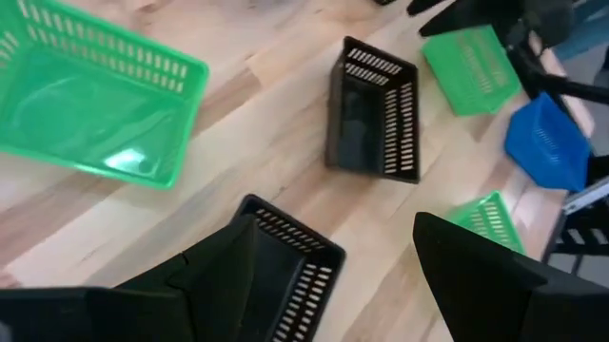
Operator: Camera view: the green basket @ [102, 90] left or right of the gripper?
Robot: Left, no doubt.
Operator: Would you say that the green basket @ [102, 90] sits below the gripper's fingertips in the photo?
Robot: No.
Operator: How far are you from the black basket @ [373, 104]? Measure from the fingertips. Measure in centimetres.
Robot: About 34.0 centimetres.
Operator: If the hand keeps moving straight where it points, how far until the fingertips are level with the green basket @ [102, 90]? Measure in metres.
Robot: Close to 0.183 metres.
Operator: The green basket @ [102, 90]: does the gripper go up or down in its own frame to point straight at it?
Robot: Move up.
